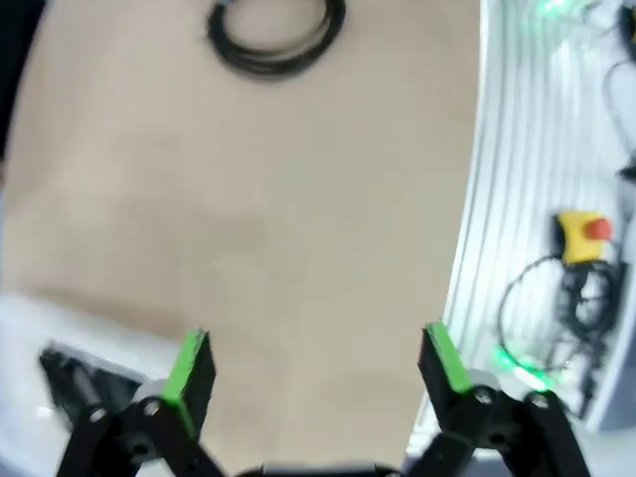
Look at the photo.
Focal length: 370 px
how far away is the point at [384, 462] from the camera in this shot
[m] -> Somewhere near 0.421 m.
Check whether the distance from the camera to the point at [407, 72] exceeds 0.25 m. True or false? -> True.
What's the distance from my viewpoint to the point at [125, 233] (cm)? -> Close to 39.2 cm.
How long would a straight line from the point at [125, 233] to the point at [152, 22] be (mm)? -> Approximately 264 mm.
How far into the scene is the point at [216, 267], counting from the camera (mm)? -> Depth: 397 mm.
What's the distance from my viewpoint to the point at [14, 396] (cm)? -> 37.8 cm, roughly.
